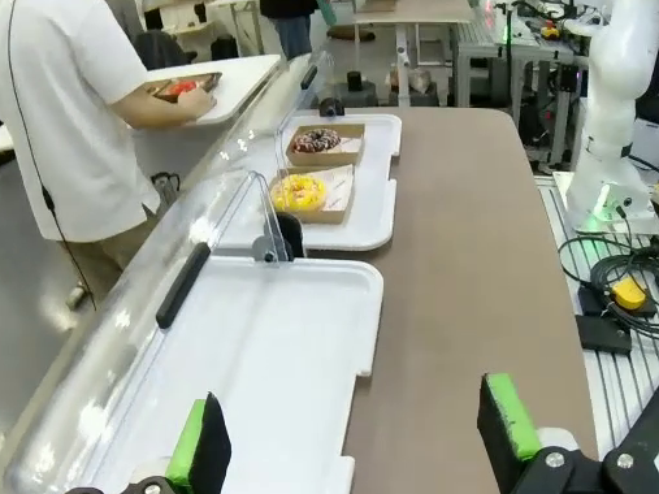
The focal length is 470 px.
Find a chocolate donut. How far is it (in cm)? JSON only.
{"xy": [320, 139], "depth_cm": 89.7}
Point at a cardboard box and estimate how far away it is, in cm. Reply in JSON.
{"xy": [350, 130], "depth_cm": 95.8}
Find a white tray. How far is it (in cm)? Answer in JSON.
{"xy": [274, 338], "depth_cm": 56.9}
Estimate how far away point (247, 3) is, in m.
3.425
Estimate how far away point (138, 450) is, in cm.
46.8
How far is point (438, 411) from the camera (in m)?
0.473
